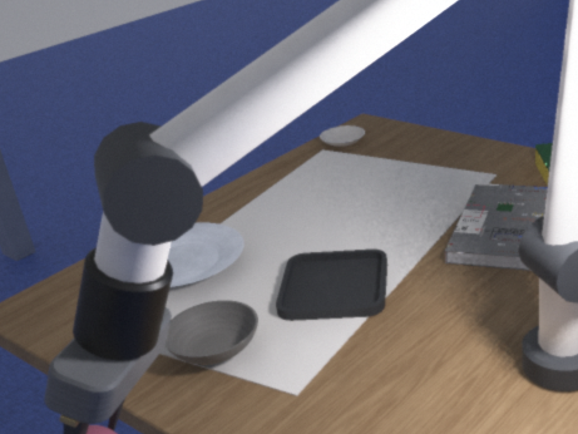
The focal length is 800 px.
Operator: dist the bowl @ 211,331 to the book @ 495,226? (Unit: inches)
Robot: roughly 16.4 in
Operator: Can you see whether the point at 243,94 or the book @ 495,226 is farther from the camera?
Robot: the book @ 495,226
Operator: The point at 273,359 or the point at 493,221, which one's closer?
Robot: the point at 273,359
